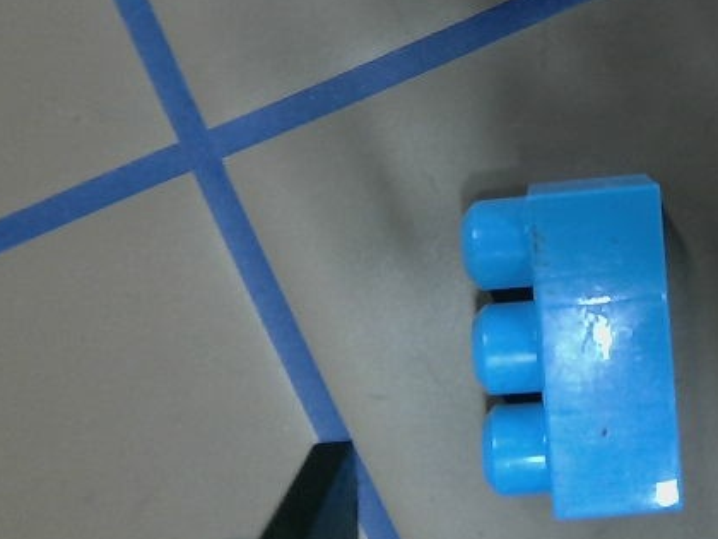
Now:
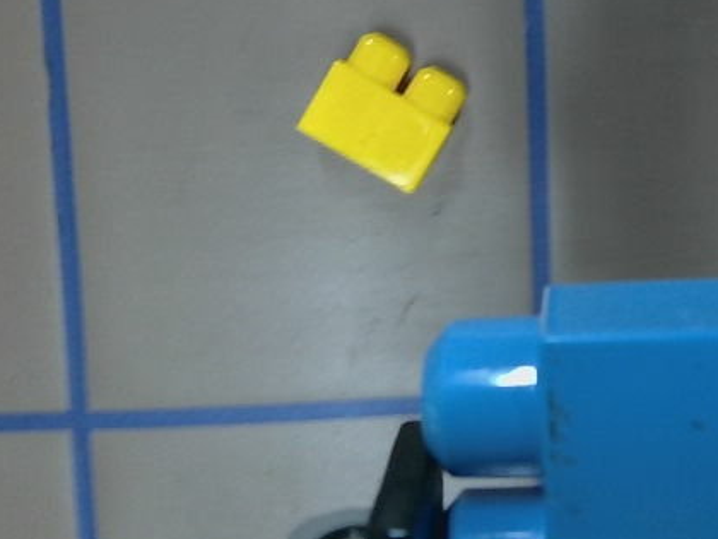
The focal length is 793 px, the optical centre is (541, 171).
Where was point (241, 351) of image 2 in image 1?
out of view
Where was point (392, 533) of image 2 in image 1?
on the gripper
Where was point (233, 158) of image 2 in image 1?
out of view
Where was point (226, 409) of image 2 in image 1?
[412, 57]
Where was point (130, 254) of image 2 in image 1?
out of view
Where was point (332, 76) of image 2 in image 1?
out of view
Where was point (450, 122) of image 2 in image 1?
out of view
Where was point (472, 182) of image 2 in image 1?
out of view
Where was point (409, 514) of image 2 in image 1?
on the gripper
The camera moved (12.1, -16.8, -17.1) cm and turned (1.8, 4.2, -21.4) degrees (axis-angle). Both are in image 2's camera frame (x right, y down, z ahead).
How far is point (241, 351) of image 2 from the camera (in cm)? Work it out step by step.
Same point in image 1: out of view, so can't triangulate
Depth ≈ 41.2 cm
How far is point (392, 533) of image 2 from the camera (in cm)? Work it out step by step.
Same point in image 1: it moves with the camera, so can't triangulate
Depth ≈ 11.5 cm
